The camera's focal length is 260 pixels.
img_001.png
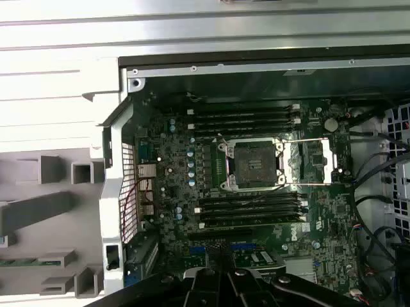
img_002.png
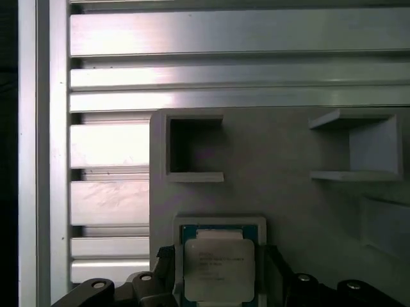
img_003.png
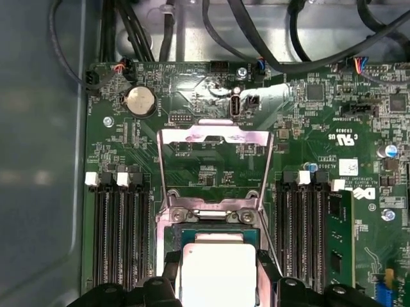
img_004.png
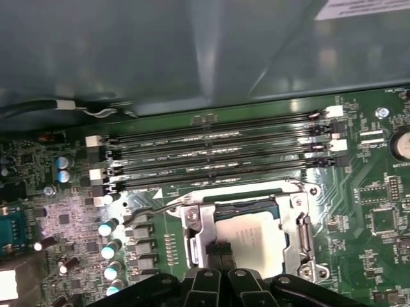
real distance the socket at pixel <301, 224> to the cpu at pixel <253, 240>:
0.03 m
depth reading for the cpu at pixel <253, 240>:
0.16 m
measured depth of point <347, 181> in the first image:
0.37 m
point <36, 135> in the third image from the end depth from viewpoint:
0.18 m
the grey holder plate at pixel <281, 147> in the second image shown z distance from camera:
0.17 m
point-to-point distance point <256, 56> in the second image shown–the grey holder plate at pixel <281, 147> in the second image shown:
0.07 m
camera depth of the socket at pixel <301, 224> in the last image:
0.16 m
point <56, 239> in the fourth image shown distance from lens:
0.17 m
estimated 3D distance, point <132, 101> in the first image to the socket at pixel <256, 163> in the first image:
0.20 m
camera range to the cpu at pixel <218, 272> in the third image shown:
0.15 m
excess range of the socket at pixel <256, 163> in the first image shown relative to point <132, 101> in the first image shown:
0.13 m
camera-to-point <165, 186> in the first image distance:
0.36 m
